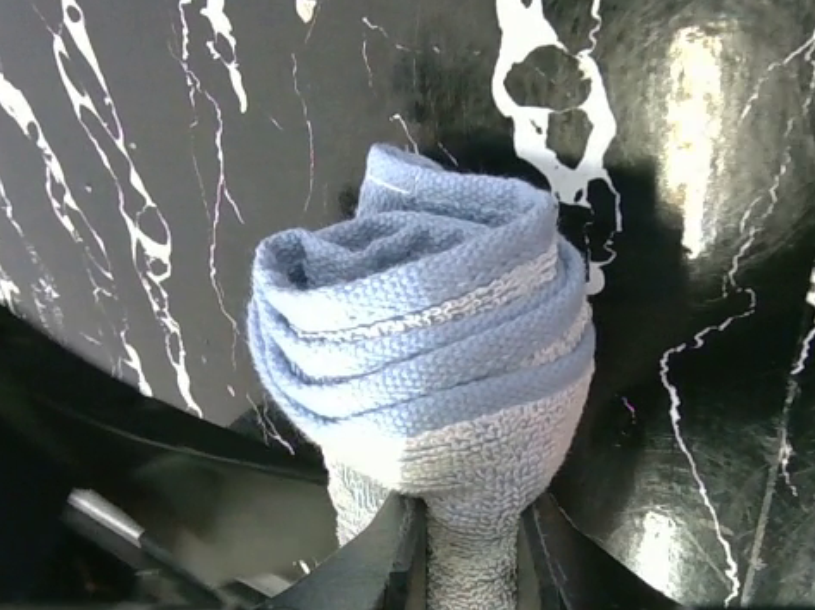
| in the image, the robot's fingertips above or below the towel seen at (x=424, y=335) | below |
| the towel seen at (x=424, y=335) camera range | 10.4 centimetres |
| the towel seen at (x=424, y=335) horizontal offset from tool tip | left: 0.7 centimetres |
